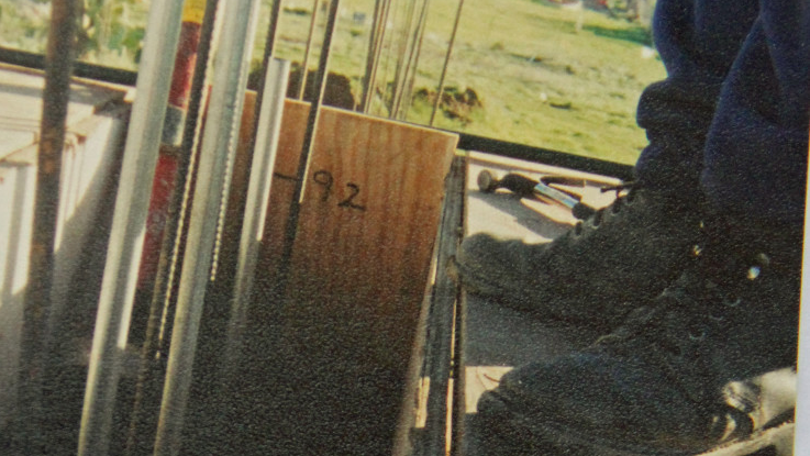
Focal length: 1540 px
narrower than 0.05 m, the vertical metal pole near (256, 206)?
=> yes
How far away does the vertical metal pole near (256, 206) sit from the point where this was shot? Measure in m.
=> The vertical metal pole near (256, 206) has a depth from the camera of 1.78 m.
